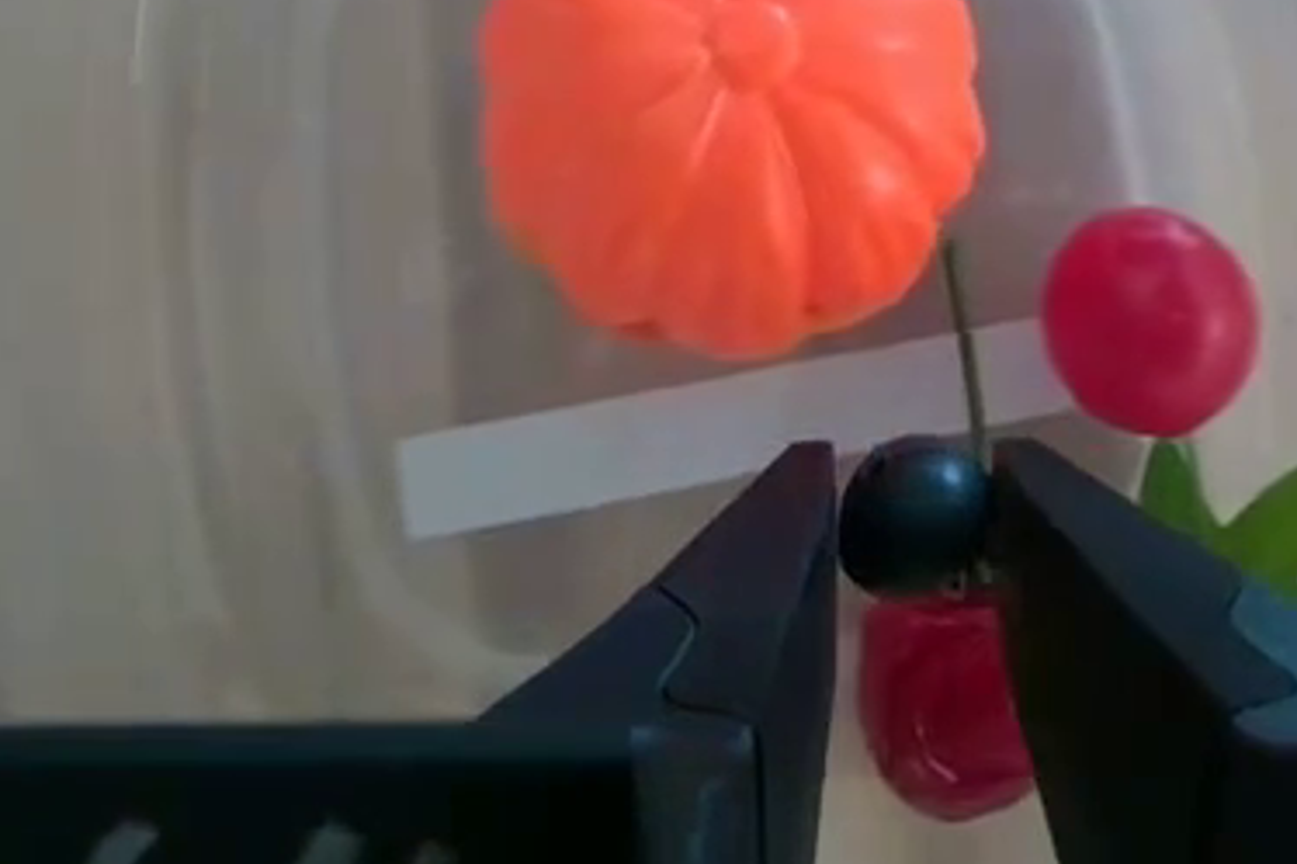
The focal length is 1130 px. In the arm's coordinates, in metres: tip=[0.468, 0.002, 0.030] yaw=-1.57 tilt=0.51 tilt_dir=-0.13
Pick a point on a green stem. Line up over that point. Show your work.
Green stem: pixel (955, 286)
Where the gripper would land: (927, 490)
Offset right in the image ≈ 0.009 m
Offset up in the image ≈ 0.025 m
Image right, in the arm's axes = (cos(yaw), sin(yaw)) = (cos(-1.57), sin(-1.57)) = (0.001, -1.000)
Image up, in the arm's axes = (-sin(yaw), cos(yaw)) = (1.000, 0.001)
Move = offset right × image right + offset up × image up = 0.009 × (0.001, -1.000) + 0.025 × (1.000, 0.001) = (0.025, -0.009) m
New position = tip + move = (0.468, 0.002) + (0.025, -0.009) = (0.493, -0.007) m
Distance to move = √(0.025² + (-0.009)²) = 0.027 m
Lined up before moving (within 0.02 m)? 0.027 ≥ 0.02, so no
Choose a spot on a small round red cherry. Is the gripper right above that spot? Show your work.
Small round red cherry: pixel (1149, 286)
Where the gripper would land: (927, 490)
Offset right in the image ≈ 0.029 m
Offset up in the image ≈ 0.024 m
Image right, in the arm's axes = (cos(yaw), sin(yaw)) = (cos(-1.57), sin(-1.57)) = (0.001, -1.000)
Image up, in the arm's axes = (-sin(yaw), cos(yaw)) = (1.000, 0.001)
Move = offset right × image right + offset up × image up = 0.029 × (0.001, -1.000) + 0.024 × (1.000, 0.001) = (0.024, -0.029) m
New position = tip + move = (0.468, 0.002) + (0.024, -0.029) = (0.492, -0.027) m
Distance to move = √(0.024² + (-0.029)²) = 0.038 m
Lined up (within 0.02 m)? 0.038 ≥ 0.02, so no
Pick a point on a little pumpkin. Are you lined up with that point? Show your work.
Little pumpkin: pixel (733, 119)
Where the gripper would land: (927, 490)
Offset right in the image ≈ -0.019 m
Offset up in the image ≈ 0.034 m
Image right, in the arm's axes = (cos(yaw), sin(yaw)) = (cos(-1.57), sin(-1.57)) = (0.001, -1.000)
Image up, in the arm's axes = (-sin(yaw), cos(yaw)) = (1.000, 0.001)
Move = offset right × image right + offset up × image up = -0.019 × (0.001, -1.000) + 0.034 × (1.000, 0.001) = (0.034, 0.019) m
New position = tip + move = (0.468, 0.002) + (0.034, 0.019) = (0.502, 0.021) m
Distance to move = √(0.034² + 0.019²) = 0.039 m
Lined up (within 0.02 m)? 0.039 ≥ 0.02, so no
